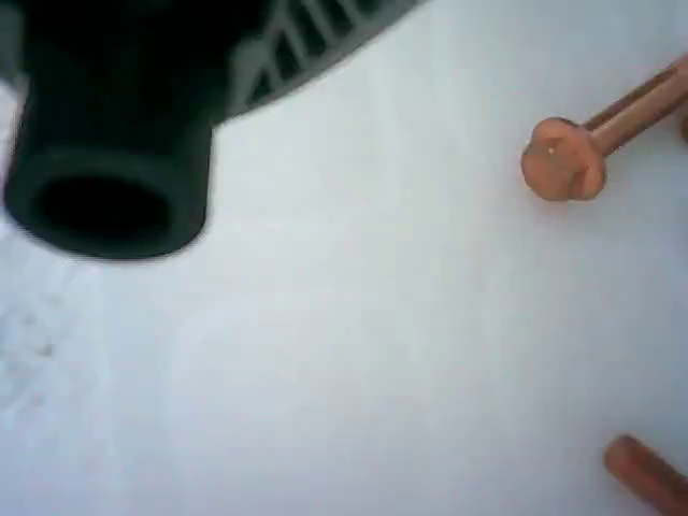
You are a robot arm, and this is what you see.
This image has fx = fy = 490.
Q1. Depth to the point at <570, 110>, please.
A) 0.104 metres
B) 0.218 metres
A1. B) 0.218 metres

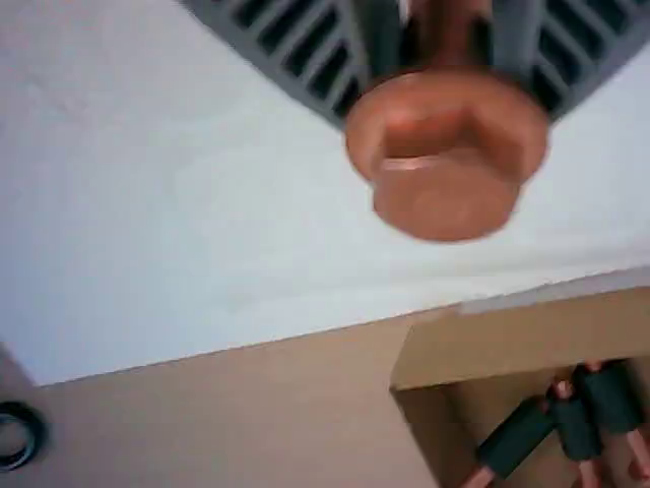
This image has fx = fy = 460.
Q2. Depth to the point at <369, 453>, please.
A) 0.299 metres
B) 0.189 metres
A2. A) 0.299 metres

